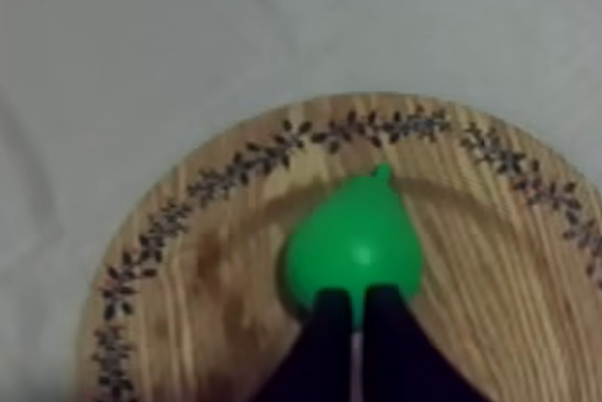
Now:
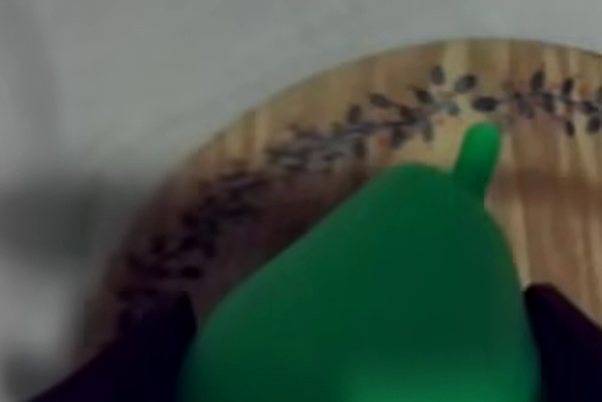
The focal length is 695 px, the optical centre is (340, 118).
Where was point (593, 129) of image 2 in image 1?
[394, 140]
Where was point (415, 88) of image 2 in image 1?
[273, 135]
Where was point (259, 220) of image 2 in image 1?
[188, 233]
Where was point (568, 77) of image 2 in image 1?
[372, 111]
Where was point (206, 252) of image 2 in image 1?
[157, 259]
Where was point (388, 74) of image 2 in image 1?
[256, 130]
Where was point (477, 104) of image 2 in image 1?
[314, 138]
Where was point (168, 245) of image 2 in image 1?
[133, 257]
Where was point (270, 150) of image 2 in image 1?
[190, 188]
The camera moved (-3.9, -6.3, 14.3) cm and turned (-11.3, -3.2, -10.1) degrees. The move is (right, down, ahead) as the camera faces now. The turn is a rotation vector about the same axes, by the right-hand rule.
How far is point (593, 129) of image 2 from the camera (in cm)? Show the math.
Match in image 1: (394, 140)
Lens distortion: too large to triangulate
Depth ≈ 25.2 cm
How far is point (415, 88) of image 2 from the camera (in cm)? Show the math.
Match in image 1: (273, 135)
Lens distortion: small
Without the rotation = (273, 135) rotated by (11.3, 3.2, 10.1) degrees = (321, -11)
Disparity in y = -11 - 88 = -99 px
Pixels from centre = -11 - 118 = -129 px
Depth = (focal length × move down - pixels from centre × move ahead) / disparity = (695 × (-6.3) - (-129) × 14.3) / (-99) = (-4378.5 - (-1844.7)) / (-99) = -2533.8 / (-99) = 25.6 cm
